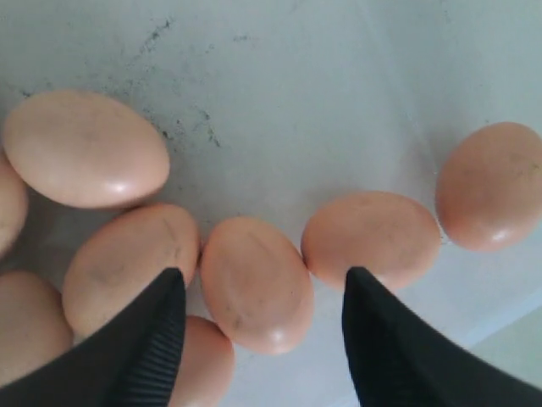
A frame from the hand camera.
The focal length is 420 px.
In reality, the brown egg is 0.044 metres wide.
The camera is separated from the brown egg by 0.157 metres.
